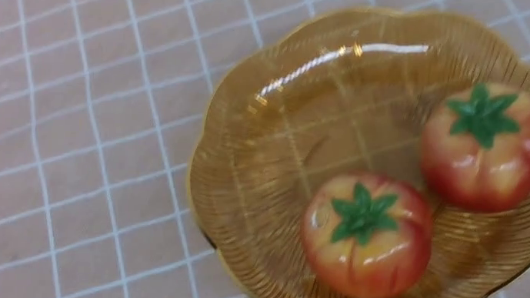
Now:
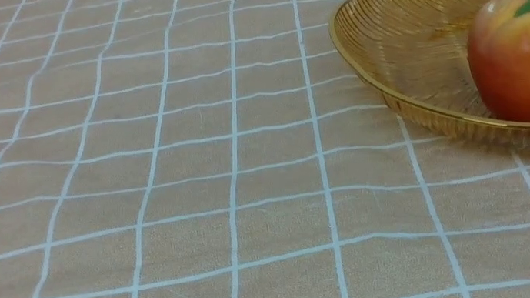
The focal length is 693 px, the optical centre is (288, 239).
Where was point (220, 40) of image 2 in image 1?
[86, 144]
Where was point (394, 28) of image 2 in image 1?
[242, 145]
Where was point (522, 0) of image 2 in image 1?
[337, 219]
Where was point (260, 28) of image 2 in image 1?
[121, 124]
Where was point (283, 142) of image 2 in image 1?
[166, 291]
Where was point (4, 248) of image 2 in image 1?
out of view
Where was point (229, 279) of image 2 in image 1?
out of view
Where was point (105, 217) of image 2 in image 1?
out of view
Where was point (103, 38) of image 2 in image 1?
out of view
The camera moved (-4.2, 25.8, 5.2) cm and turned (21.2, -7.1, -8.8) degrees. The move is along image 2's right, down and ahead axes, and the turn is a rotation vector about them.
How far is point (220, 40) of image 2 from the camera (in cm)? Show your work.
In image 1: (86, 144)
Lens distortion: small
Corrected for the turn = (86, 144) rotated by (-21.2, 7.1, 8.8) degrees = (172, 379)
Parallax in y = 379 - 40 = 339 px
Pixels from centre = 379 - 239 = 140 px
Depth = (focal length × move down - pixels from centre × move ahead) / parallax = (693 × 25.8 - 140 × 5.2) / 339 = (17879.4 - 728) / 339 = 17151.4 / 339 = 50.6 cm
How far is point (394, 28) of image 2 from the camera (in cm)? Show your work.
In image 1: (242, 145)
Lens distortion: small
Corrected for the turn = (242, 145) rotated by (-21.2, 7.1, 8.8) degrees = (324, 405)
Parallax in y = 405 - 28 = 377 px
Pixels from centre = 405 - 239 = 166 px
Depth = (focal length × move down - pixels from centre × move ahead) / parallax = (693 × 25.8 - 166 × 5.2) / 377 = (17879.4 - 863.2) / 377 = 17016.2 / 377 = 45.1 cm
